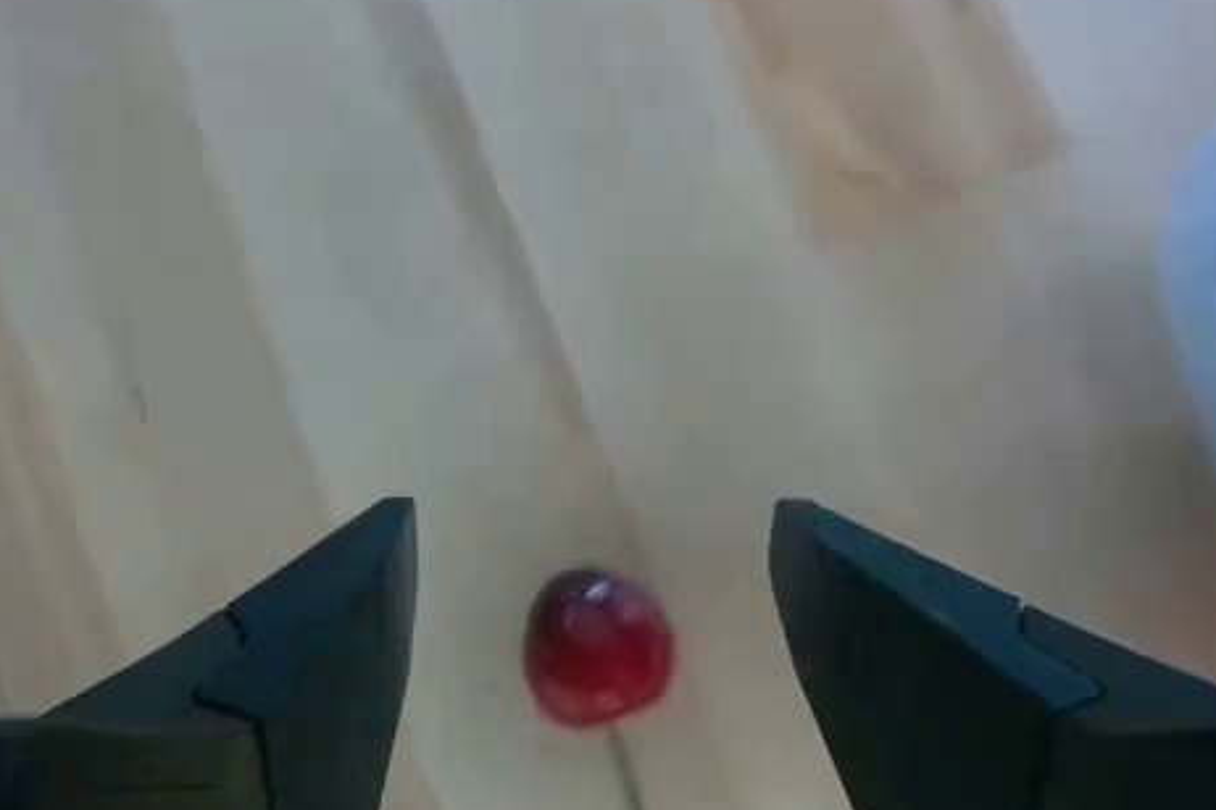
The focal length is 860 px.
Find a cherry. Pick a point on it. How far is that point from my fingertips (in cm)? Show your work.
Where the fingertips would meet: pixel (618, 537), depth ≈ 10.9 cm
Cherry: pixel (598, 648), depth ≈ 11.9 cm
Forward = object depth - fingertip depth = 11.9 - 10.9 = 1.0 cm
Right of the fingertips ≈ -0.2 cm
Down from the fingertips ≈ 1.7 cm
Total distance = sqrt(forward^2 + right^2 + down^2) = sqrt(1.0^2 + (-0.2)^2 + 1.7^2) = 2.0 cm
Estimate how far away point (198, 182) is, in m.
0.15
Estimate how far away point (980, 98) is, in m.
0.14
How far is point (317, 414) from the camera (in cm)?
14.5
